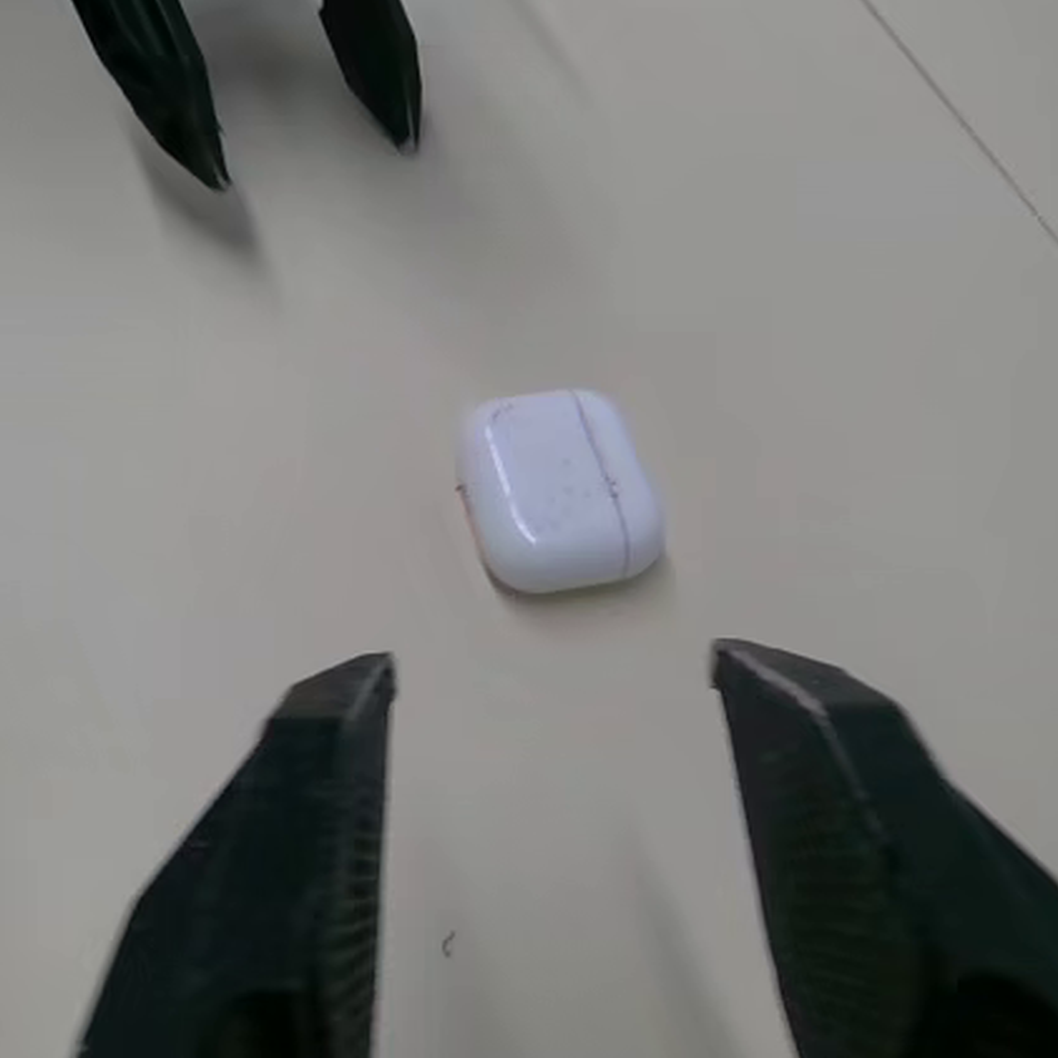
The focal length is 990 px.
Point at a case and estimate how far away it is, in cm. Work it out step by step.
Position in the image: (561, 493)
Edges: (527, 396), (589, 587)
Apparent size = √((589 − 527)² + (587 − 396)²) = 201 px
True size ≈ 5.1 cm
Distance = focal length × true size / apparent size = 990 × 5.1 / 201 = 25.1 cm
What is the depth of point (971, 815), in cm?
6.5
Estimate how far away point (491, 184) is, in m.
0.307
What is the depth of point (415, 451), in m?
0.252
